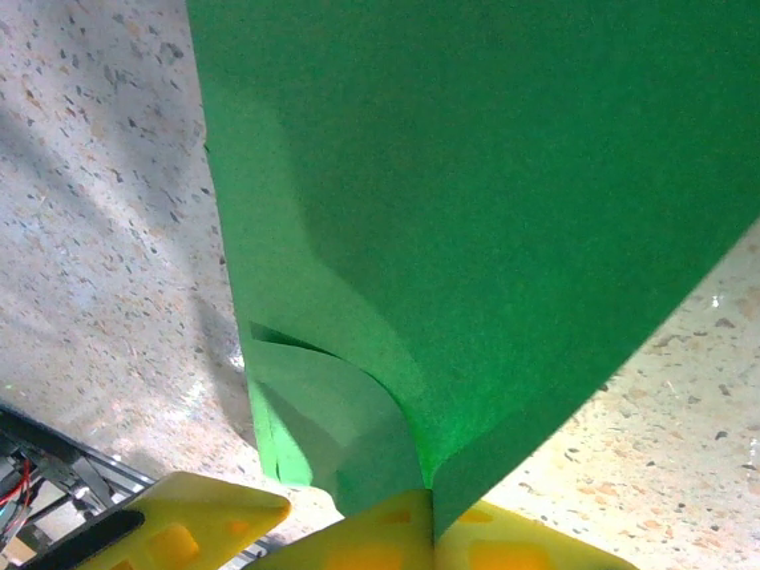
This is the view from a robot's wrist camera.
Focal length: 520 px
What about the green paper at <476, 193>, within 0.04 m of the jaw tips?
No.
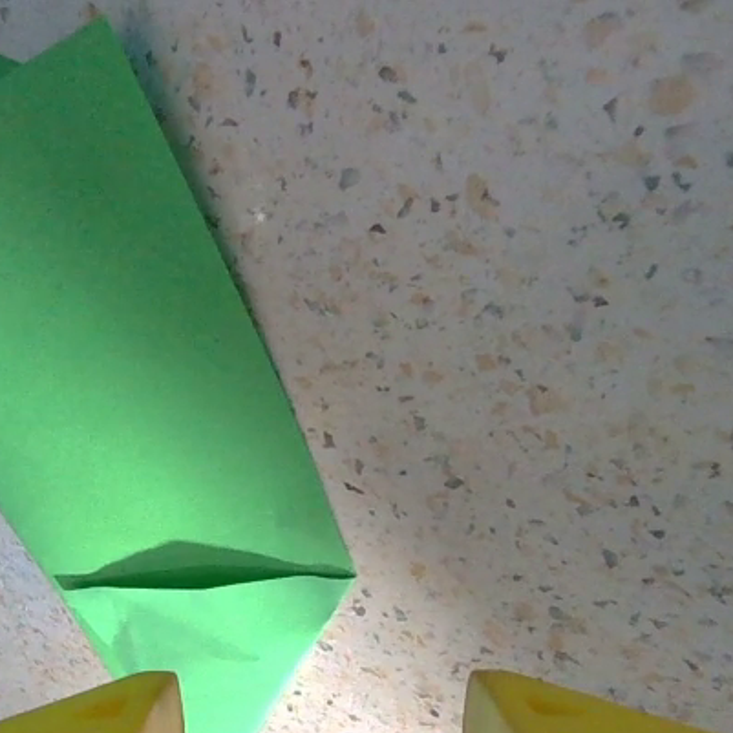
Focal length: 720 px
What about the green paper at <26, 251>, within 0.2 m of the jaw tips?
Yes.
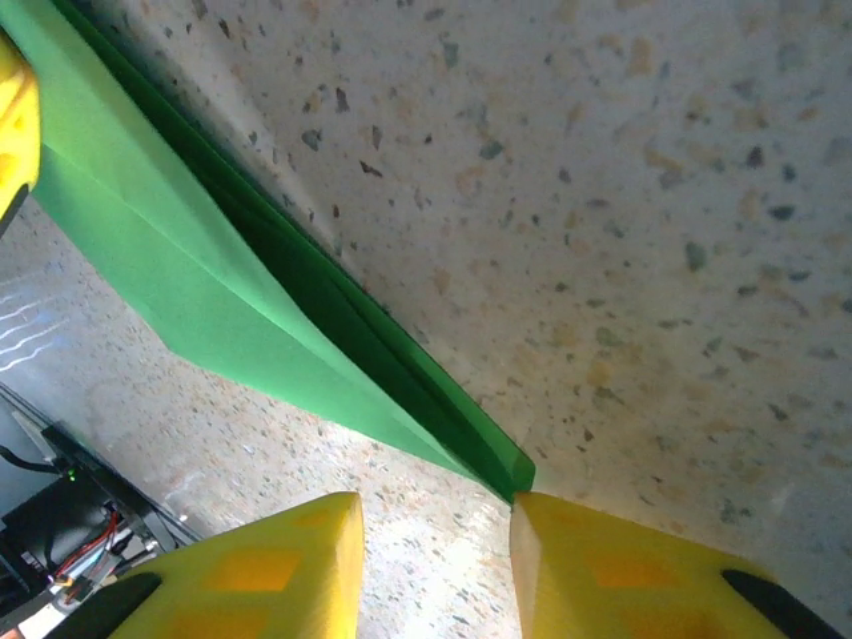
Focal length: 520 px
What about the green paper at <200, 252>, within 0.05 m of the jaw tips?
No.
